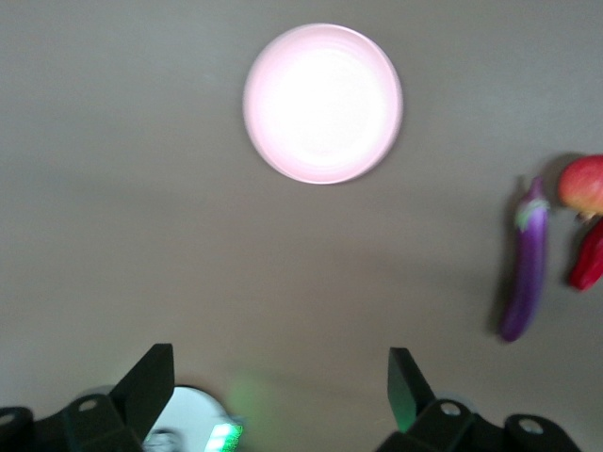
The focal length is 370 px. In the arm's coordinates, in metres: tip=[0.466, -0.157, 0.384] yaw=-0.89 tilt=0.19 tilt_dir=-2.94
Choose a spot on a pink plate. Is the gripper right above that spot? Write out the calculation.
Pink plate: pixel (323, 101)
Spot straight below the gripper: (320, 205)
Offset right in the picture ≈ 0.007 m
Offset up in the picture ≈ 0.144 m
Picture right, in the arm's axes = (cos(yaw), sin(yaw)) = (cos(-0.89), sin(-0.89)) = (0.629, -0.777)
Picture up, in the arm's axes = (-sin(yaw), cos(yaw)) = (0.777, 0.629)
Move = offset right × picture right + offset up × picture up = 0.007 × (0.629, -0.777) + 0.144 × (0.777, 0.629) = (0.116, 0.085) m
Goal = tip + move = (0.466, -0.157) + (0.116, 0.085) = (0.582, -0.072) m
Length of the move = √(0.116² + 0.085²) = 0.144 m
Lined up (within 0.02 m)? 0.144 ≥ 0.02, so no
